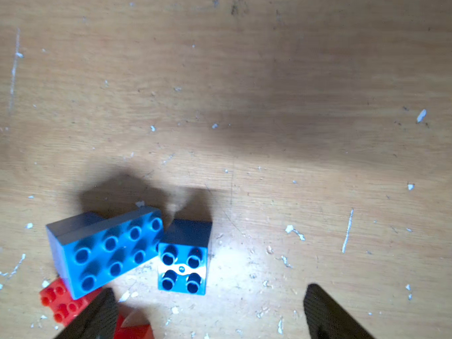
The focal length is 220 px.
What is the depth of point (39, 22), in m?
0.16
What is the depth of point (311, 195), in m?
0.16
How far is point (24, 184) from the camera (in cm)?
18.6
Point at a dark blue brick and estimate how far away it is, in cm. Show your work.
Location: (182, 269)
Edge pixels: (159, 253), (207, 258)
Apparent span = √((207 − 159)² + (258 − 253)²) = 48 px
True span ≈ 2.9 cm
Depth = focal length × true span / apparent span = 220 × 2.9 / 48 = 13.3 cm
